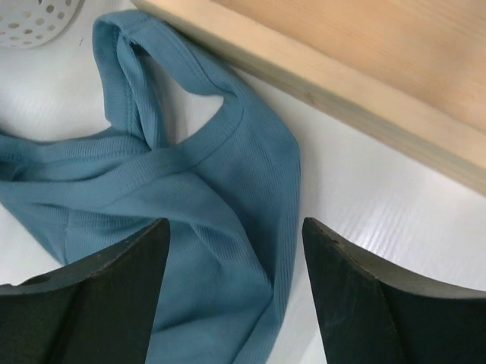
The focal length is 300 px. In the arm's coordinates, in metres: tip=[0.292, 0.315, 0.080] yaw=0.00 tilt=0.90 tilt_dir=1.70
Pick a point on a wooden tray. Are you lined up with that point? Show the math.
Wooden tray: pixel (393, 67)
Spot straight below the gripper: (249, 215)
Offset right in the image ≈ 0.095 m
Offset up in the image ≈ 0.098 m
Image right, in the arm's axes = (cos(yaw), sin(yaw)) = (cos(0.00), sin(0.00)) = (1.000, 0.000)
Image up, in the arm's axes = (-sin(yaw), cos(yaw)) = (0.000, 1.000)
Move = offset right × image right + offset up × image up = 0.095 × (1.000, 0.000) + 0.098 × (0.000, 1.000) = (0.095, 0.098) m
Goal = tip + move = (0.292, 0.315) + (0.095, 0.098) = (0.387, 0.413) m
Distance to move = √(0.095² + 0.098²) = 0.136 m
Lined up (within 0.02 m)? 0.136 ≥ 0.02, so no
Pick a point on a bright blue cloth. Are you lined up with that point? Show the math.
Bright blue cloth: pixel (223, 186)
Spot straight below the gripper: (249, 215)
Offset right in the image ≈ -0.019 m
Offset up in the image ≈ 0.020 m
Image right, in the arm's axes = (cos(yaw), sin(yaw)) = (cos(0.00), sin(0.00)) = (1.000, 0.000)
Image up, in the arm's axes = (-sin(yaw), cos(yaw)) = (0.000, 1.000)
Move = offset right × image right + offset up × image up = -0.019 × (1.000, 0.000) + 0.020 × (0.000, 1.000) = (-0.019, 0.020) m
Goal = tip + move = (0.292, 0.315) + (-0.019, 0.020) = (0.273, 0.335) m
Distance to move = √((-0.019)² + 0.020²) = 0.028 m
Lined up (within 0.02 m)? 0.028 ≥ 0.02, so no
